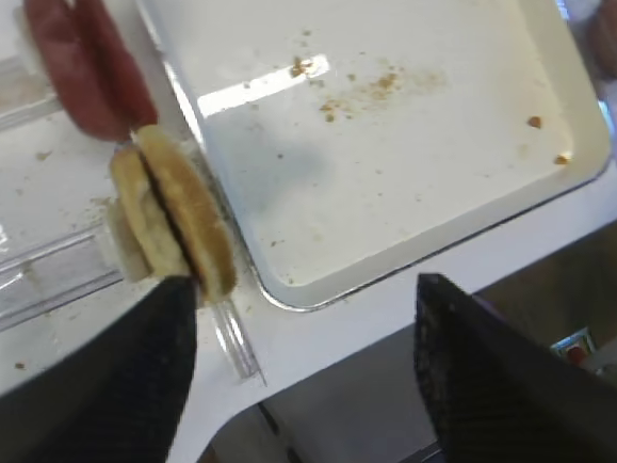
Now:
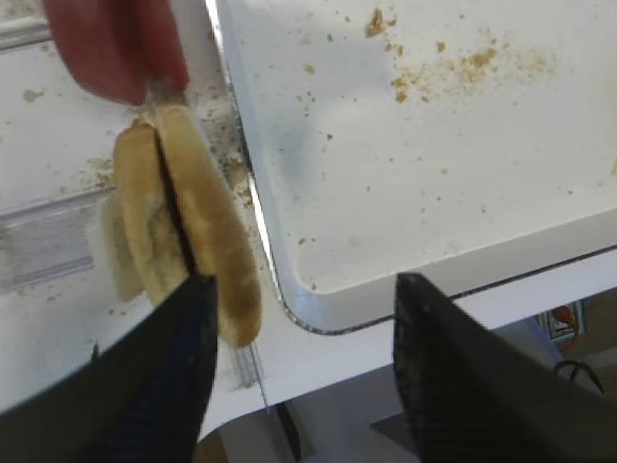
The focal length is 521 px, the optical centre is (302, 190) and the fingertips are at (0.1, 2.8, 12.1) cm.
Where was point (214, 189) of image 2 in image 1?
[184, 163]
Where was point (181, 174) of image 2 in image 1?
[156, 157]
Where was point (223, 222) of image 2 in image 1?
[194, 183]
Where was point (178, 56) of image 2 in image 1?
[146, 93]
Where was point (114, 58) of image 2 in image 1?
[101, 104]
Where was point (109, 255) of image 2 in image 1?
[115, 245]
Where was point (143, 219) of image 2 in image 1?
[136, 200]
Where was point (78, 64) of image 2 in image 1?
[75, 111]
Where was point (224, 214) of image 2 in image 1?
[193, 179]
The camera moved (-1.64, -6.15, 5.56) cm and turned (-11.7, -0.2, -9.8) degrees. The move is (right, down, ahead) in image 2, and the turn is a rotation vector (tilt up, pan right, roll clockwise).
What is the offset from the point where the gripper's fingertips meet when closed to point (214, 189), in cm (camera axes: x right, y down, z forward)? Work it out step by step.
In image 1: (184, 163)
Lens distortion: small
Corrected for the turn = (184, 163) rotated by (11.7, 0.2, 9.8) degrees = (198, 34)
Disparity in y = 34 − 189 = -155 px
Pixels from centre = 34 − 190 = -156 px
Depth = (focal length × move down − pixels from centre × move ahead) ÷ disparity = (521 × (-6.15) − (-156) × 5.56) ÷ (-155) = (-3204.15 − (-867.36)) ÷ (-155) = -2336.79 ÷ (-155) = 15.1 cm
Right of the camera = (x − centre x) × depth ÷ focal length = (214 − 302) × 15.1 ÷ 521 = -2.6 cm
Down from the camera = (y − centre y) × depth ÷ focal length = (189 − 190) × 15.1 ÷ 521 = 0.0 cm
From the fingertips = (right, down, depth) − fingertips = (-2.6, 0.0, 15.1) − (0.1, 2.8, 12.1) = (-2.7, -2.8, 3.0) cm
Between the fingers? no
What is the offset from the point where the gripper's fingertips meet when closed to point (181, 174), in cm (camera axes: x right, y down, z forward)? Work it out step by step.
In image 1: (156, 157)
Lens distortion: small
Corrected for the turn = (156, 157) rotated by (11.7, 0.2, 9.8) degrees = (170, 22)
Disparity in y = 22 − 174 = -152 px
Pixels from centre = 22 − 190 = -168 px
Depth = (focal length × move down − pixels from centre × move ahead) ÷ disparity = (521 × (-6.15) − (-168) × 5.56) ÷ (-152) = (-3204.15 − (-934.08)) ÷ (-152) = -2270.07 ÷ (-152) = 14.9 cm
Right of the camera = (x − centre x) × depth ÷ focal length = (181 − 302) × 14.9 ÷ 521 = -3.5 cm
Down from the camera = (y − centre y) × depth ÷ focal length = (174 − 190) × 14.9 ÷ 521 = -0.5 cm
From the fingertips = (right, down, depth) − fingertips = (-3.5, -0.5, 14.9) − (0.1, 2.8, 12.1) = (-3.6, -3.3, 2.8) cm
Between the fingers? no
